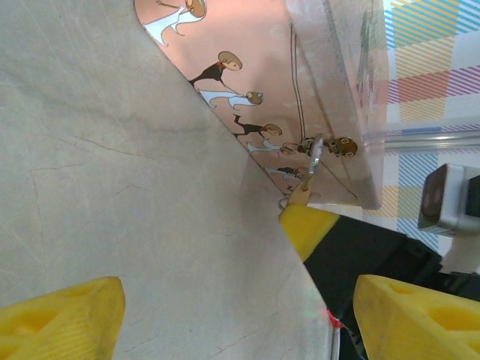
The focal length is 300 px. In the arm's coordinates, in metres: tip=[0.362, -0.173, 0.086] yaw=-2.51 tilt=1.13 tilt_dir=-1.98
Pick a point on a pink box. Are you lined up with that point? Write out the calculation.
Pink box: at (289, 71)
Where the gripper would land if it went straight down: (102, 266)
Offset right in the picture ~ 0.054 m
Offset up in the picture ~ 0.089 m
Picture right, in the arm's axes = (cos(yaw), sin(yaw)) = (cos(-2.51), sin(-2.51)) = (-0.807, -0.590)
Picture up, in the arm's axes = (-sin(yaw), cos(yaw)) = (0.590, -0.807)
Move = offset right * picture right + offset up * picture up = 0.054 * (-0.807, -0.590) + 0.089 * (0.590, -0.807) = (0.009, -0.104) m
Target = tip + move = (0.362, -0.173) + (0.009, -0.104) = (0.371, -0.277) m
Length of the move = sqrt(0.009**2 + (-0.104)**2) = 0.104 m
Lined up (within 0.02 m)? 0.104 >= 0.02, so no
